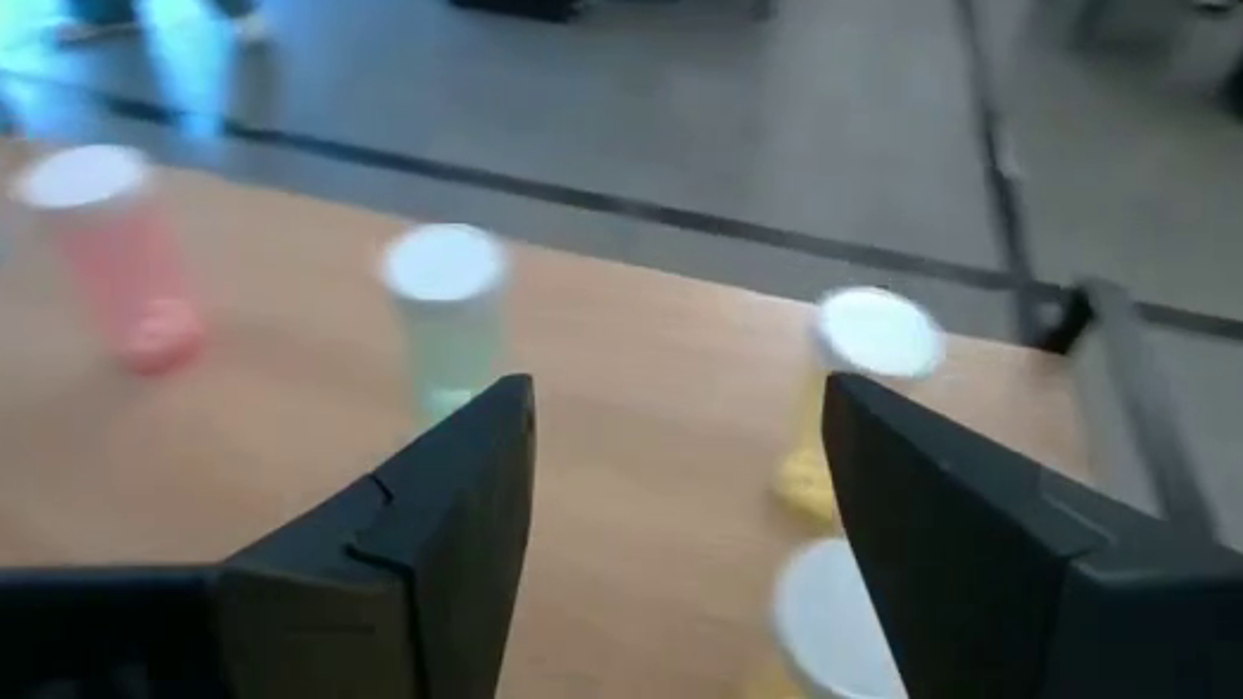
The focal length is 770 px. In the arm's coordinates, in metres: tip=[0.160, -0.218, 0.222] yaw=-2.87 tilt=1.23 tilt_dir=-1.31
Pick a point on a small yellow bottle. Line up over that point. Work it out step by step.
Small yellow bottle: at (875, 334)
Where the gripper would land: (652, 672)
Gap right in the image ~ 0.045 m
Gap up in the image ~ 0.045 m
Image right, in the arm's axes = (cos(yaw), sin(yaw)) = (cos(-2.87), sin(-2.87)) = (-0.963, -0.268)
Image up, in the arm's axes = (-sin(yaw), cos(yaw)) = (0.268, -0.963)
Move = gap right * image right + gap up * image up = 0.045 * (-0.963, -0.268) + 0.045 * (0.268, -0.963) = (-0.031, -0.055) m
New position = tip + move = (0.160, -0.218) + (-0.031, -0.055) = (0.129, -0.273) m
Distance to move = sqrt((-0.031)**2 + (-0.055)**2) = 0.063 m
Lined up to begin with (within 0.02 m)? 0.063 >= 0.02, so no
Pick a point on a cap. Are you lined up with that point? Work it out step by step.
Cap: at (443, 260)
Where the gripper would land: (652, 672)
Gap right in the image ~ -0.048 m
Gap up in the image ~ 0.059 m
Image right, in the arm's axes = (cos(yaw), sin(yaw)) = (cos(-2.87), sin(-2.87)) = (-0.963, -0.268)
Image up, in the arm's axes = (-sin(yaw), cos(yaw)) = (0.268, -0.963)
Move = gap right * image right + gap up * image up = -0.048 * (-0.963, -0.268) + 0.059 * (0.268, -0.963) = (0.062, -0.044) m
New position = tip + move = (0.160, -0.218) + (0.062, -0.044) = (0.222, -0.262) m
Distance to move = sqrt(0.062**2 + (-0.044)**2) = 0.076 m
Lined up (within 0.02 m)? 0.076 >= 0.02, so no
